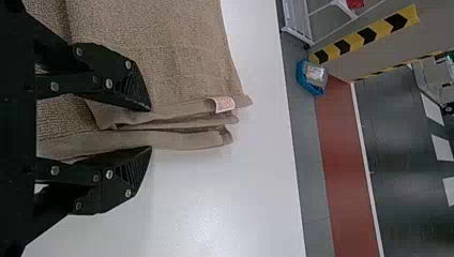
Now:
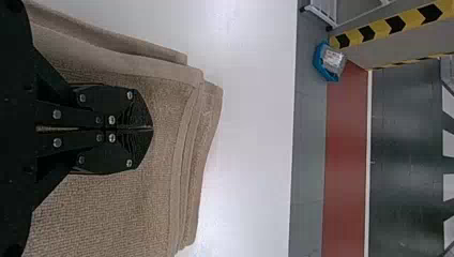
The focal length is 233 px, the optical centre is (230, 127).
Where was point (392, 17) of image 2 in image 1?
[363, 29]
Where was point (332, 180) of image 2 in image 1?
[335, 194]
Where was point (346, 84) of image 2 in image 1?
[331, 97]
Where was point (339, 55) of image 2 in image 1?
[321, 69]
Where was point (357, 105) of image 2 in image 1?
[345, 117]
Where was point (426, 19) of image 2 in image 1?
[394, 28]
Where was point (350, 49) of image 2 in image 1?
[330, 63]
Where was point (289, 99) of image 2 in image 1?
[280, 79]
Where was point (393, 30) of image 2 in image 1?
[366, 41]
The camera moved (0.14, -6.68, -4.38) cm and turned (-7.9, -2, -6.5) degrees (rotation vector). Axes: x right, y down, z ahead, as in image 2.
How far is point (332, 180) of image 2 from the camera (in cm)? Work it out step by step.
In image 1: (335, 194)
Lens distortion: small
Without the rotation = (335, 194) rotated by (7.9, 2, 6.5) degrees = (335, 173)
Shift in y = 173 - 180 = -7 px, too small to triangulate
Estimated depth ~ 202.3 cm
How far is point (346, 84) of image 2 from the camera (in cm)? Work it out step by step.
In image 1: (331, 97)
Lens distortion: small
Without the rotation = (331, 97) rotated by (7.9, 2, 6.5) degrees = (348, 76)
Shift in y = 76 - 84 = -8 px, too small to triangulate
Estimated depth ~ 222.7 cm
